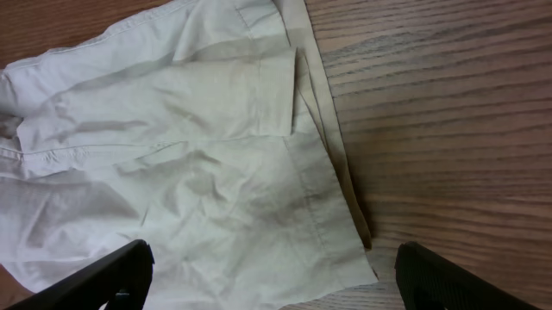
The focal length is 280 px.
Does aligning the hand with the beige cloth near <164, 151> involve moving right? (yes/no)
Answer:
no
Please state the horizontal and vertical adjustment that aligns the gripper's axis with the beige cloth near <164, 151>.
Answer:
left 107 mm, down 39 mm
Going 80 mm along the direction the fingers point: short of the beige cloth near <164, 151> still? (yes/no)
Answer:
yes
